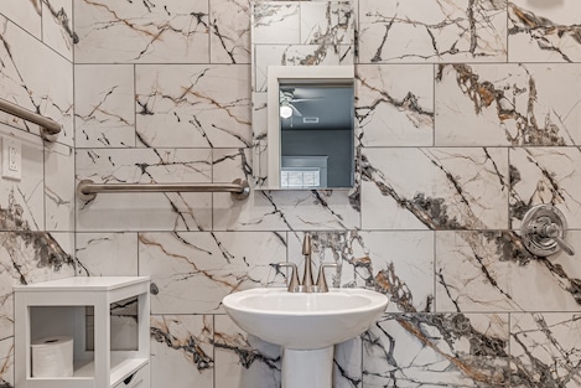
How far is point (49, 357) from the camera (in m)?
1.413
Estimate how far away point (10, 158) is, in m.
1.413
